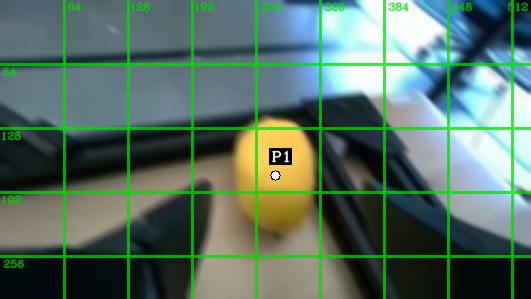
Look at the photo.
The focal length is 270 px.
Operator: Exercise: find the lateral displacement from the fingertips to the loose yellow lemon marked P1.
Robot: 6 mm left
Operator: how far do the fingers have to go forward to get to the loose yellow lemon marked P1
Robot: about 28 mm
